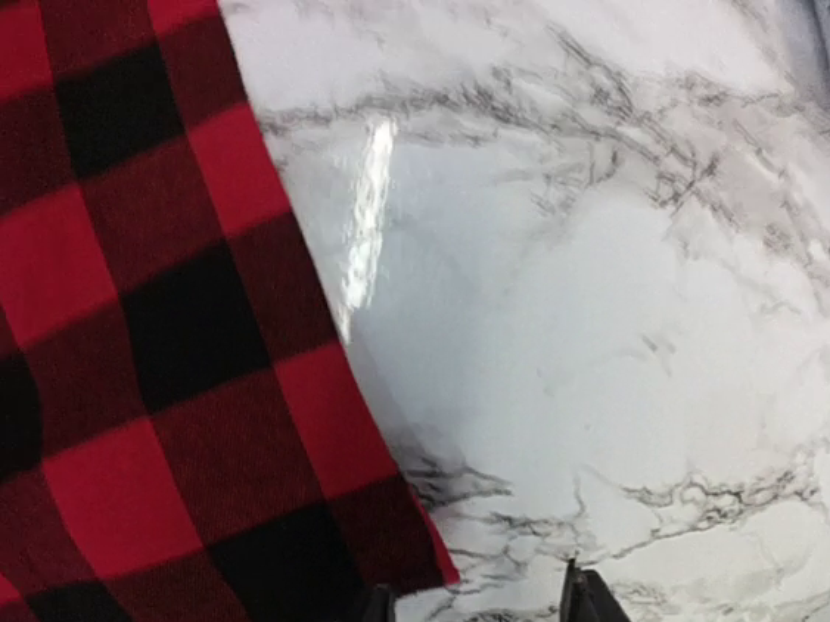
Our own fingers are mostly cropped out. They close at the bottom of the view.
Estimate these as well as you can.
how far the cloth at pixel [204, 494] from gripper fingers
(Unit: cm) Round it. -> 9
